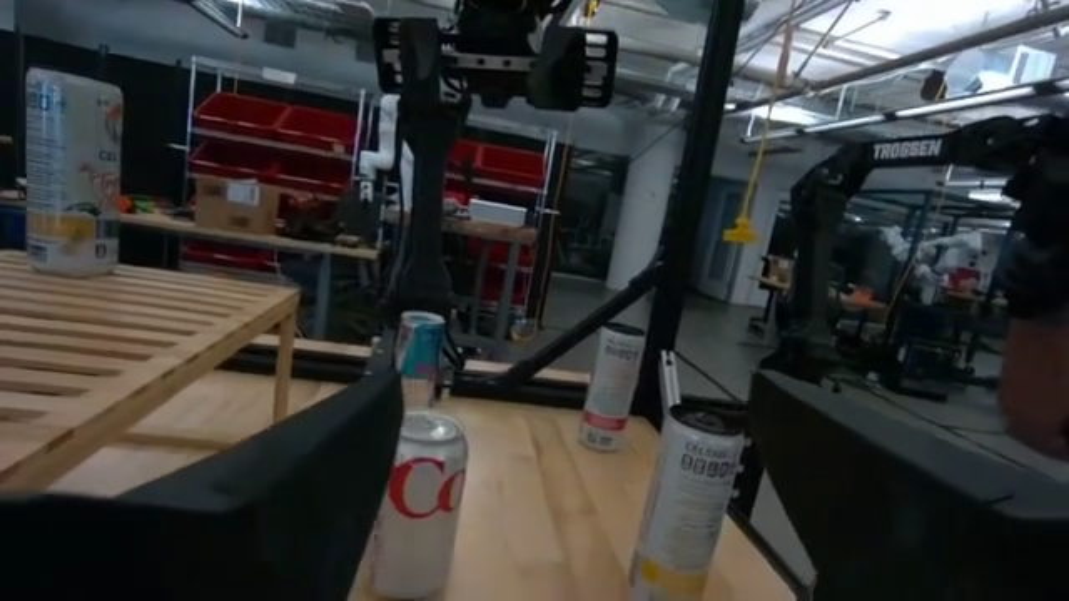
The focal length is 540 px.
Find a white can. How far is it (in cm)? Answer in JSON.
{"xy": [72, 102], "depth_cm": 40.0}
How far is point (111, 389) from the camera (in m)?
0.256
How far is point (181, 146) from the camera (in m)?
3.857
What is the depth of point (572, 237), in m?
5.203
